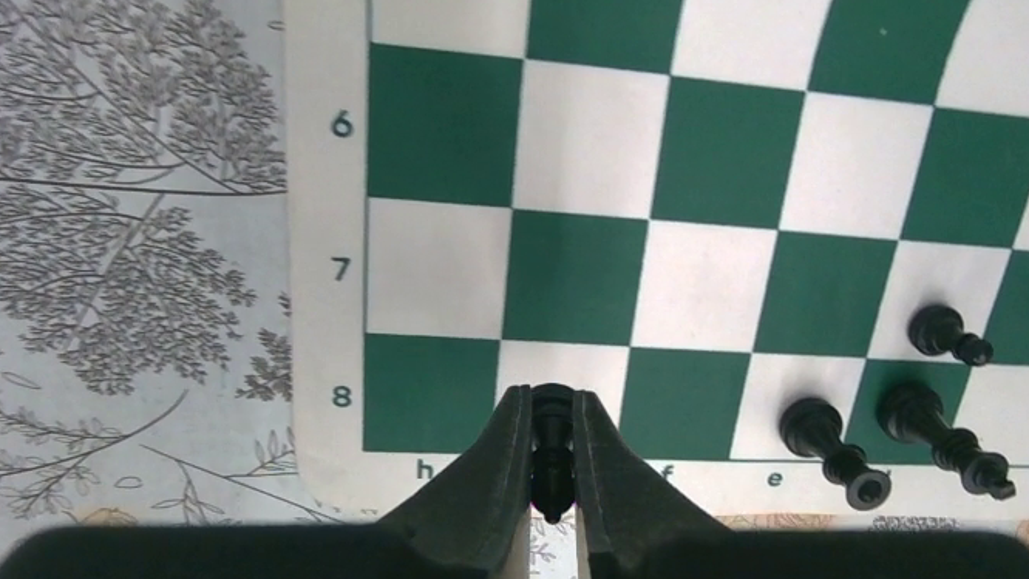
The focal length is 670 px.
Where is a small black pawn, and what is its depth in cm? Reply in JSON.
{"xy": [938, 335], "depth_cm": 19.3}
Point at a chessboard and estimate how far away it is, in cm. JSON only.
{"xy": [671, 156], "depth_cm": 17.5}
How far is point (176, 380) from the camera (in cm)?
18.1
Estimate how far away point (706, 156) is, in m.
0.18
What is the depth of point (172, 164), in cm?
16.3
